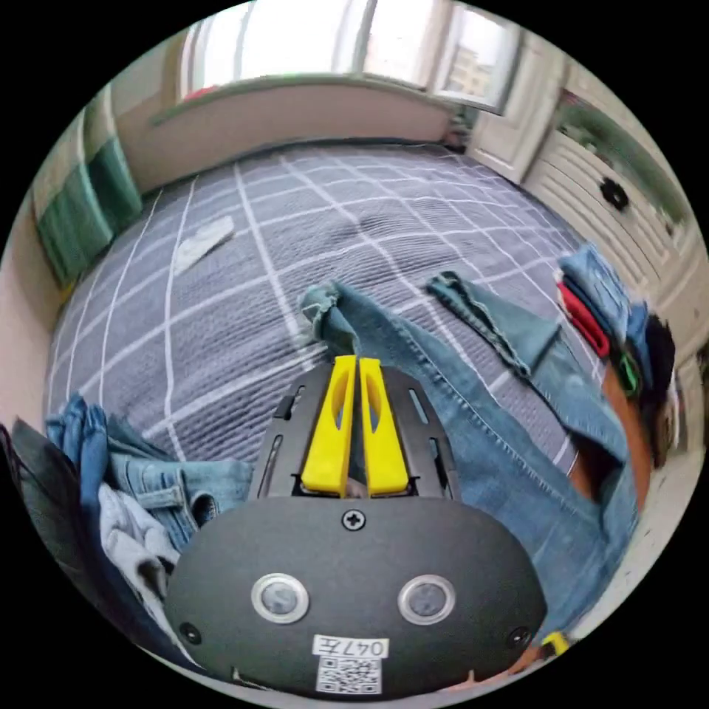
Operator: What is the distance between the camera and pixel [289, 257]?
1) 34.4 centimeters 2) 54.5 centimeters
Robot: 1
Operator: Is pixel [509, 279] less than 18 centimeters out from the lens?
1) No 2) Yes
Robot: 1
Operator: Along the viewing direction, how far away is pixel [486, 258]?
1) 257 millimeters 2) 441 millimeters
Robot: 2
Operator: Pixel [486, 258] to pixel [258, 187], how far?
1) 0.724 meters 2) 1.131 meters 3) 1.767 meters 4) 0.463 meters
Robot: 1
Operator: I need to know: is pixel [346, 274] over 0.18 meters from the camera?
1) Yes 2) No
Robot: 1
